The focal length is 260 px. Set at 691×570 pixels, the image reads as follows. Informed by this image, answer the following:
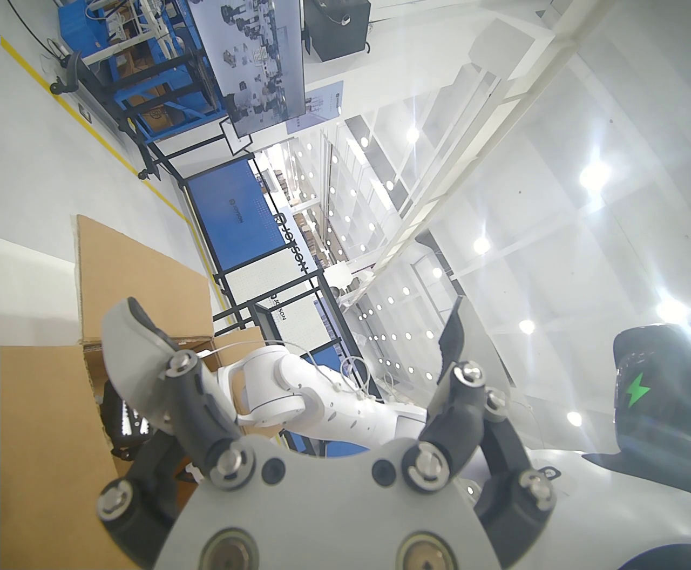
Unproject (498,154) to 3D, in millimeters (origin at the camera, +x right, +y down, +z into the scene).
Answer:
(2864, -2305, 4258)

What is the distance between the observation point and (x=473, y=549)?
45 millimetres

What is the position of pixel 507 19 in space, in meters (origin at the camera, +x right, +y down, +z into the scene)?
(2.310, -3.530, 2.990)

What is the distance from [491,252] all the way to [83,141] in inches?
223.00

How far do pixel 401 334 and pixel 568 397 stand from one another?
12.343 feet

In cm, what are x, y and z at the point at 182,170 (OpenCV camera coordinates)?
(-193.0, -155.6, 330.1)

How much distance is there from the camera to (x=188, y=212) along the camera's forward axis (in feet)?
10.546

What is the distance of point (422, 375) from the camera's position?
22.699 ft

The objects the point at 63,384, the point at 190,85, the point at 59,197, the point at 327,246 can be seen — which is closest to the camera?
the point at 63,384

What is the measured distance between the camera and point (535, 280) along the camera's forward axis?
432.4cm

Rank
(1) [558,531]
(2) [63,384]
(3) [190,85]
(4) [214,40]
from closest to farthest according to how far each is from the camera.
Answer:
(2) [63,384] → (1) [558,531] → (4) [214,40] → (3) [190,85]

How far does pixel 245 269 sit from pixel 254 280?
19.6cm

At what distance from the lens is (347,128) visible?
528.8cm

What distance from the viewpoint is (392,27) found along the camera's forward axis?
3039 millimetres

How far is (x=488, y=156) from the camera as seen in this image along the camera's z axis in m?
4.402

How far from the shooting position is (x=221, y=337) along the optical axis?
0.519 meters

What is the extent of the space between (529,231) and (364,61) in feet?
11.855

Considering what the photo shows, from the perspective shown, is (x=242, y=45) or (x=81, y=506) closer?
(x=81, y=506)

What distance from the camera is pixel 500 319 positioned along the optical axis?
5065 millimetres

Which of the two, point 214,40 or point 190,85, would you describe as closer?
point 214,40

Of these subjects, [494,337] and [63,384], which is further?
[494,337]

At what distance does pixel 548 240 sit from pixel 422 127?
294.9 centimetres

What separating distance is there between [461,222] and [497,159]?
4.093ft
